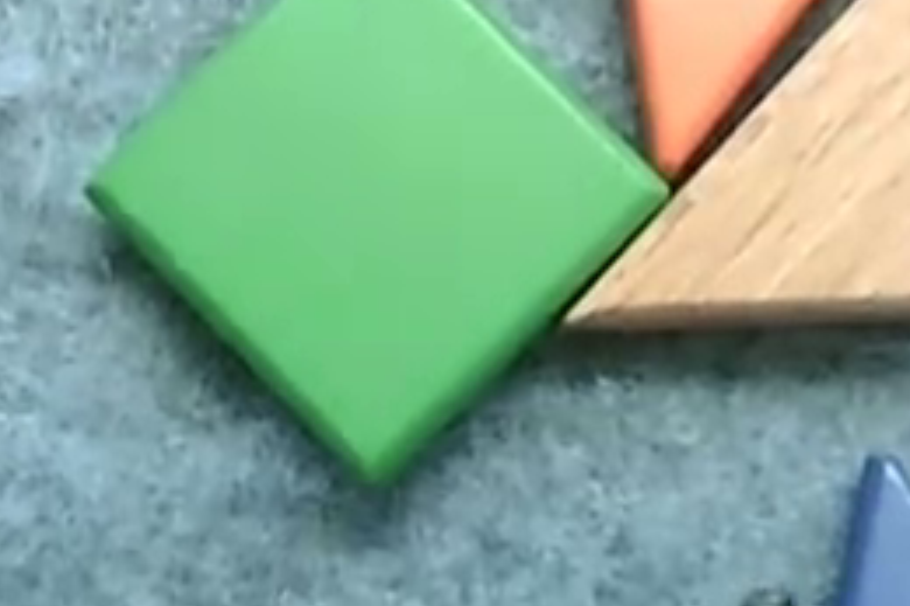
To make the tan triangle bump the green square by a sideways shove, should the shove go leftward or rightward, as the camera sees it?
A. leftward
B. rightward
A.
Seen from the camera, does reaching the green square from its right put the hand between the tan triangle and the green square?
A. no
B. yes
B.
